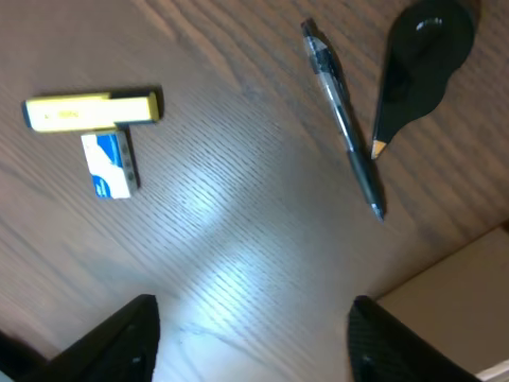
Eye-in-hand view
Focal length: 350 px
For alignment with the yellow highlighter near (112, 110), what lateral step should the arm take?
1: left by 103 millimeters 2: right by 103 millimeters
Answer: 1
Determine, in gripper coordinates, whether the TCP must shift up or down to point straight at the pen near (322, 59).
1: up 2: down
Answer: 1
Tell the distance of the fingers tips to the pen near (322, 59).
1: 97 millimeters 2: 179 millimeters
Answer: 2
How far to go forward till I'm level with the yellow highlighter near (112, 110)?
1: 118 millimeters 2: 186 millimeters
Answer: 2
